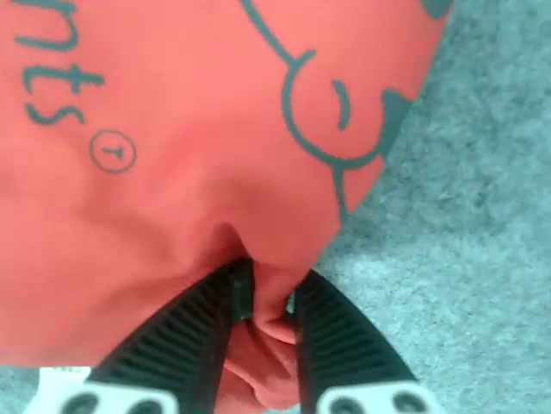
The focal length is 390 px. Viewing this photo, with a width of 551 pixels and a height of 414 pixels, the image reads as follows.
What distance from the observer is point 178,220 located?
110 millimetres

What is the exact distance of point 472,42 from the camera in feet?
0.311

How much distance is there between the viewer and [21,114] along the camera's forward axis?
0.094m

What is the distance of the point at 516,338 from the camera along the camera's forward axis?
137mm

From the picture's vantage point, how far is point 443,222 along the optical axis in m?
0.117

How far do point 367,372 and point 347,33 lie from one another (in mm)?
71

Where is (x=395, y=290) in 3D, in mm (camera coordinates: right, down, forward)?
(37, 27, 128)

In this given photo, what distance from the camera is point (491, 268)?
124 millimetres

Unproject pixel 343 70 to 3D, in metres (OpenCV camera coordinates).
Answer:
(0.013, -0.029, 0.084)

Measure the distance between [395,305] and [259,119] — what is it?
0.080 m

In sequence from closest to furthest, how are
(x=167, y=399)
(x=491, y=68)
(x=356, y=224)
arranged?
(x=167, y=399)
(x=491, y=68)
(x=356, y=224)

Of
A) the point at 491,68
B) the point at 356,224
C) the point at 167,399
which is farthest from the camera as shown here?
the point at 356,224

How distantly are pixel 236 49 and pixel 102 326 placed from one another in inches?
3.80

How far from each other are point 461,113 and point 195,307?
87 mm

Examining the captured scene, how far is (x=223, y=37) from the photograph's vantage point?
0.084 metres

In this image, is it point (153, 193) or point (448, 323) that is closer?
point (153, 193)

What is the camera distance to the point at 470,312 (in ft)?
0.433

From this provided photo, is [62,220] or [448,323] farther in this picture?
[448,323]

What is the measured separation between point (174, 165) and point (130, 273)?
0.132 feet

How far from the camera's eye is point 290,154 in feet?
0.309

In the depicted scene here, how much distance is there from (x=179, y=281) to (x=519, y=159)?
4.18 inches

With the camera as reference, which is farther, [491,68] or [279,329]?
[279,329]

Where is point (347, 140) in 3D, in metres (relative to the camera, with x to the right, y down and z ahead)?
(0.015, -0.016, 0.093)
